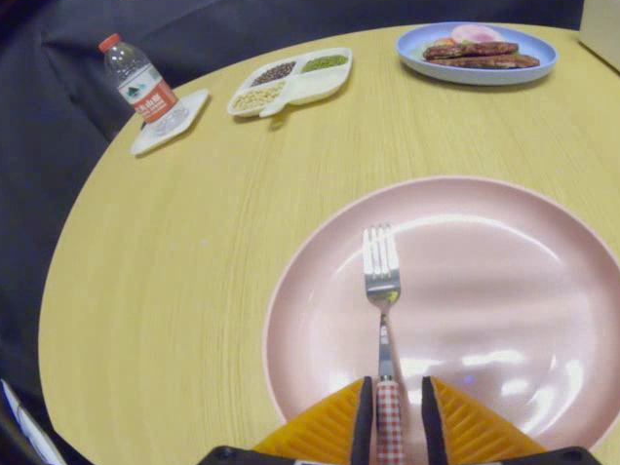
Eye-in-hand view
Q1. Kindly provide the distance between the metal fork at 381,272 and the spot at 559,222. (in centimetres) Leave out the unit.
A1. 11.1

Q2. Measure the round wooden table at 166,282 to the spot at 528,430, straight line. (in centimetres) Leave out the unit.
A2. 29.1

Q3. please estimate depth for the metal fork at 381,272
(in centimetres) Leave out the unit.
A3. 17.7

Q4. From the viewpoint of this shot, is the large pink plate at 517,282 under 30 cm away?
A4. yes

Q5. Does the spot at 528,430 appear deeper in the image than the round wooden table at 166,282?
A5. no

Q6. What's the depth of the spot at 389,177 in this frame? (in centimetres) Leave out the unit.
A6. 22.9

